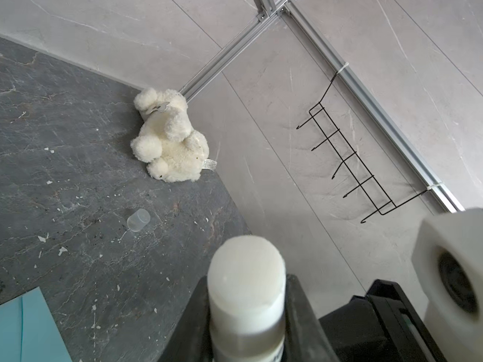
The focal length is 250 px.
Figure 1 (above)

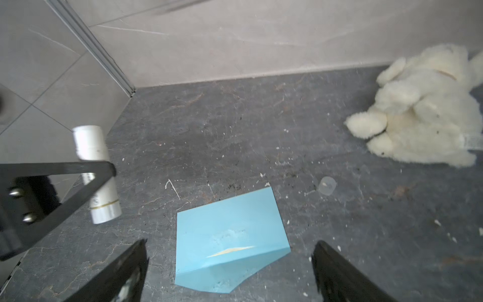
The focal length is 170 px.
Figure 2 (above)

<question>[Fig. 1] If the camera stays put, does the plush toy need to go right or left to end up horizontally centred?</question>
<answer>Right</answer>
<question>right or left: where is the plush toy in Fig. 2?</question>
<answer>Right</answer>
